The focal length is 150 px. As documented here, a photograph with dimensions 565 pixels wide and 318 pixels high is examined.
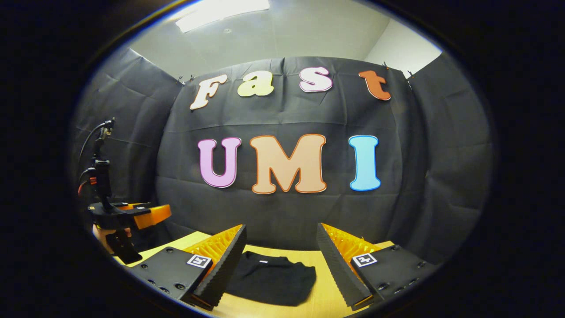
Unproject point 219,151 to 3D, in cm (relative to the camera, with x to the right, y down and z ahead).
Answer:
(-31.7, -13.5, 73.6)

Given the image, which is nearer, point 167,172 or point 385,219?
point 385,219

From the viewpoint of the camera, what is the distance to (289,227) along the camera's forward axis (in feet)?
2.14

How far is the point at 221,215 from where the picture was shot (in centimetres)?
71.8

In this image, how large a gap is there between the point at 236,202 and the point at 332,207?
0.47 meters

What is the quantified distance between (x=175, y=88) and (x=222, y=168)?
0.94 m

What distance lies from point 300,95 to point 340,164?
47.1 centimetres

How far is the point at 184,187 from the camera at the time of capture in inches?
29.58

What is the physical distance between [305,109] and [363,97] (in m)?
0.36

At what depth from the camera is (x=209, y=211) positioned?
731mm

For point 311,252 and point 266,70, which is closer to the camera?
point 311,252

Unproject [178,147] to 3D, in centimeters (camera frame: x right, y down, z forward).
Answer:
(-65.0, -19.0, 76.7)

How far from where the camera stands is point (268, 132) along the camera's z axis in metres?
0.69

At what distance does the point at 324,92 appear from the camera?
65.9 cm

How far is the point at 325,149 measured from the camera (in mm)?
637

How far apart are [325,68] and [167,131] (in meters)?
1.16

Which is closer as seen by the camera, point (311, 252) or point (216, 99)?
point (311, 252)

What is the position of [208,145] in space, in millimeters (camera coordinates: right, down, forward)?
(-395, -177, 740)

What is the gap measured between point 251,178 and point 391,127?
819mm

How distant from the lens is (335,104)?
637 millimetres

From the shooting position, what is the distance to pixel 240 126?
2.375ft
